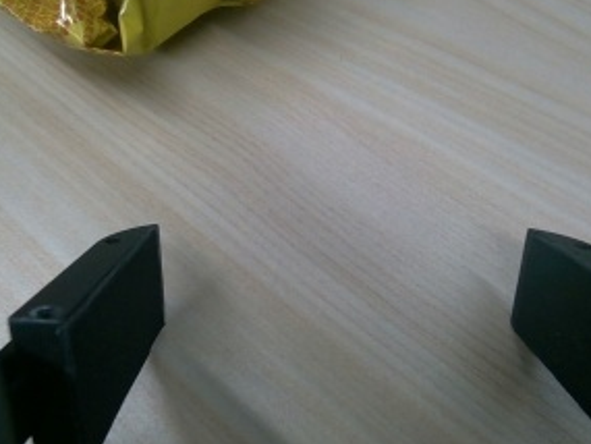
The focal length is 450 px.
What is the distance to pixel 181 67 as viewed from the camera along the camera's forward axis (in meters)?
0.134

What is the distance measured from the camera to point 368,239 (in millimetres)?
112

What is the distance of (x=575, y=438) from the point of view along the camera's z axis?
0.094 meters

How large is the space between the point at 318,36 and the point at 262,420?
0.110 meters

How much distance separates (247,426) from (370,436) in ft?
0.084

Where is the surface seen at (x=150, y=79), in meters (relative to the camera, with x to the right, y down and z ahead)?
(-0.043, -0.042, 0.133)

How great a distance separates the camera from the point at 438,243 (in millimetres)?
111

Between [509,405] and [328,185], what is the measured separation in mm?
65

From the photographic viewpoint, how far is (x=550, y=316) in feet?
0.258

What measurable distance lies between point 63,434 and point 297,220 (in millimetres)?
68

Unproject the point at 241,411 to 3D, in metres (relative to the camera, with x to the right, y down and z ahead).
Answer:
(-0.011, 0.040, 0.096)

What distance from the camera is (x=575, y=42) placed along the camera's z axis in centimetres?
13.7

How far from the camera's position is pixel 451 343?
3.99 inches

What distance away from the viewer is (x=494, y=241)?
111 mm

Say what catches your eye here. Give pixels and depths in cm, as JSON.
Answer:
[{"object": "wrapper", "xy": [113, 3], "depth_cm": 11.2}]

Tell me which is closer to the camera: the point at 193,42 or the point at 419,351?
the point at 419,351

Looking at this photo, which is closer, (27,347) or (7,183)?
(27,347)
